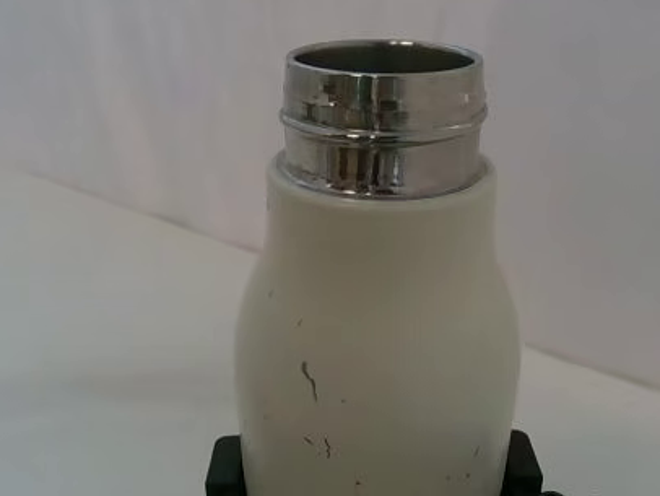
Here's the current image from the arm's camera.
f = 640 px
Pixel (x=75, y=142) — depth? Approx. 62 centimetres
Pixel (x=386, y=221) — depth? Approx. 11 centimetres
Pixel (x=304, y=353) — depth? Approx. 13 centimetres
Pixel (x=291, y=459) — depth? Approx. 14 centimetres
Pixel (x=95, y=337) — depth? Approx. 45 centimetres
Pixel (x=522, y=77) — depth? Approx. 41 centimetres
